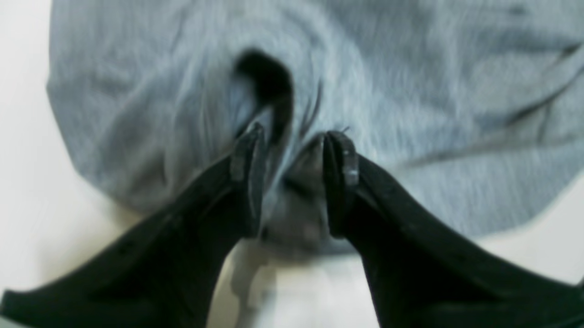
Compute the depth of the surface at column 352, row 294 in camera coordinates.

0.162 m

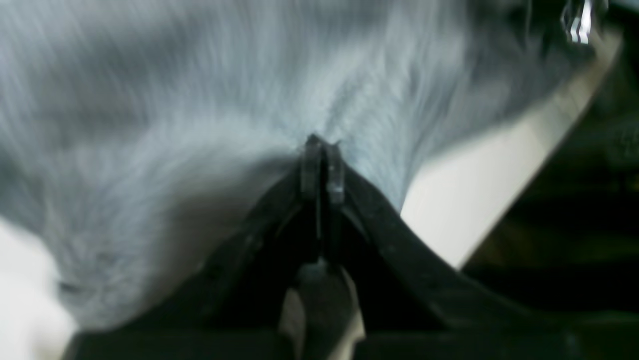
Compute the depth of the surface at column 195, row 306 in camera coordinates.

0.053 m

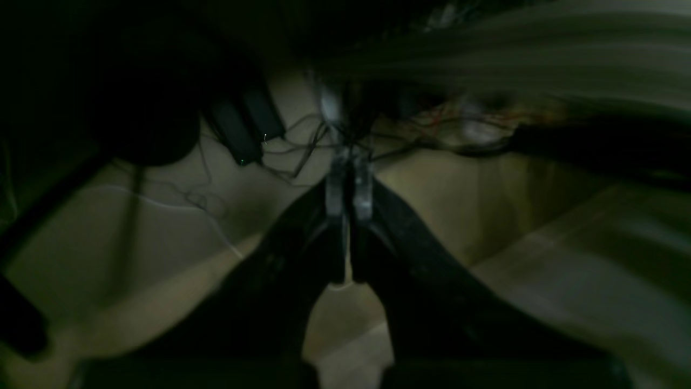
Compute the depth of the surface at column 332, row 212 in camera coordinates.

0.087 m

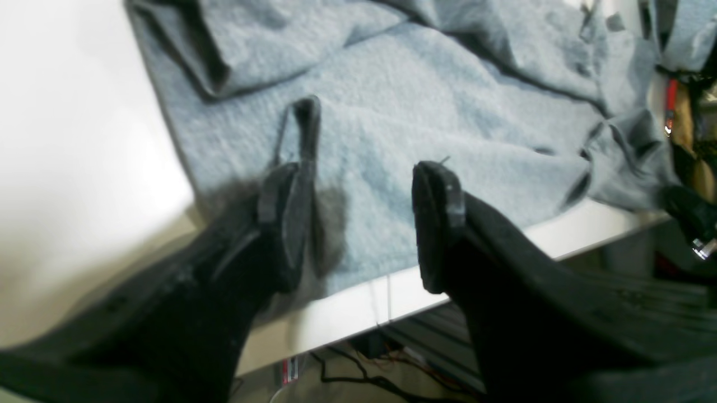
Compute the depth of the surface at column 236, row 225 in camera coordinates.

0.077 m

